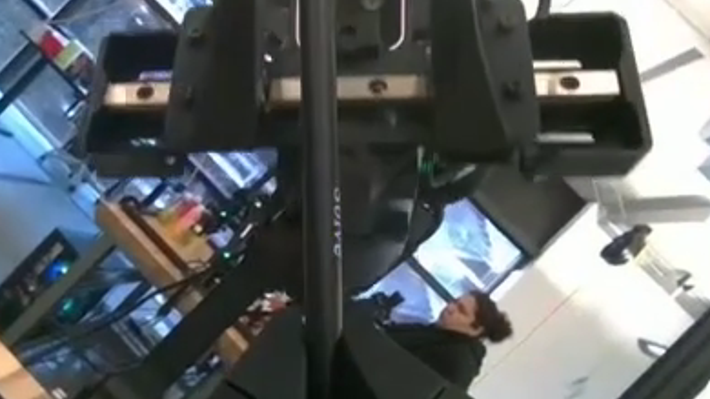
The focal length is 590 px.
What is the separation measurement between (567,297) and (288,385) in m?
4.24

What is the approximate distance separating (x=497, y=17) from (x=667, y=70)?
11.614ft

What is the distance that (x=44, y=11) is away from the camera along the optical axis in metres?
4.25

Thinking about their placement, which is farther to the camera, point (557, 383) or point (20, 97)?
point (20, 97)

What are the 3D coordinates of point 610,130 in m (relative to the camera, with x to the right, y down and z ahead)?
(0.082, -0.022, 0.205)

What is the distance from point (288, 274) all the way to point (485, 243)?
4132 mm

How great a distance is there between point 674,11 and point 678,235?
1.62 meters

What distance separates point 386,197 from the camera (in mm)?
214

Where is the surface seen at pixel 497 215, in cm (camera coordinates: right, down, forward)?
(99.6, 12.2, 436.9)

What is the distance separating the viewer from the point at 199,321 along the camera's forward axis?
56.8 cm

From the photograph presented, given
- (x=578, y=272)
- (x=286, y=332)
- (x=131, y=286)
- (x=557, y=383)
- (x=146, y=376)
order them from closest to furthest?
(x=286, y=332)
(x=146, y=376)
(x=131, y=286)
(x=557, y=383)
(x=578, y=272)

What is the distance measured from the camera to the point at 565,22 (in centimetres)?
21.6

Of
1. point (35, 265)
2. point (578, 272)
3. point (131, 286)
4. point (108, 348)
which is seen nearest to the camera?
point (35, 265)

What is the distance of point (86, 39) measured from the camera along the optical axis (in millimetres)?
4324

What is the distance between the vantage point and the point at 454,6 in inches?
6.05

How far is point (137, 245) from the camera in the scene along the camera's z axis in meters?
1.82

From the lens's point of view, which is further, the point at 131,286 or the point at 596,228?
the point at 596,228

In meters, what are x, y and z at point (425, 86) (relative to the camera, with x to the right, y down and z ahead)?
(0.022, -0.037, 0.202)

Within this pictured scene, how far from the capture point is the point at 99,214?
1.84 meters

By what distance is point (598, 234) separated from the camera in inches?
166.14

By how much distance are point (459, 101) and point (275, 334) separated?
10.4 cm

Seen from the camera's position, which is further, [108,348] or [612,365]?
[612,365]

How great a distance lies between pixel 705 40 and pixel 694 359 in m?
2.86
